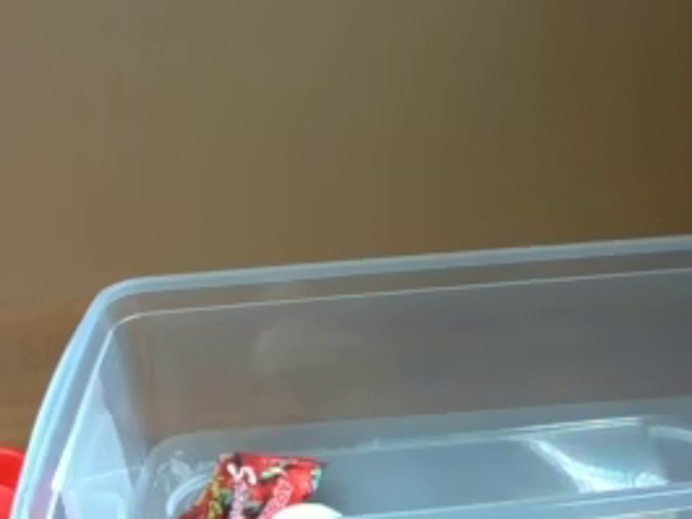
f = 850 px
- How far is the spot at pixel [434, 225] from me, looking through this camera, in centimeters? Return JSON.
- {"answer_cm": 62.6}
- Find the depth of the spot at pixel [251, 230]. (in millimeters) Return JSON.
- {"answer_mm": 612}
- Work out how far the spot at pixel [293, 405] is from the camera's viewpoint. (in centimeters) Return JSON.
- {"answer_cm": 41.3}
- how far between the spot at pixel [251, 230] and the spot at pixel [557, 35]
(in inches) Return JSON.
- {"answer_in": 9.9}
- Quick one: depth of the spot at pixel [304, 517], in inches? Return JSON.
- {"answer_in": 14.4}
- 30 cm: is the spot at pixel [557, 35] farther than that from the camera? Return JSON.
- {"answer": true}
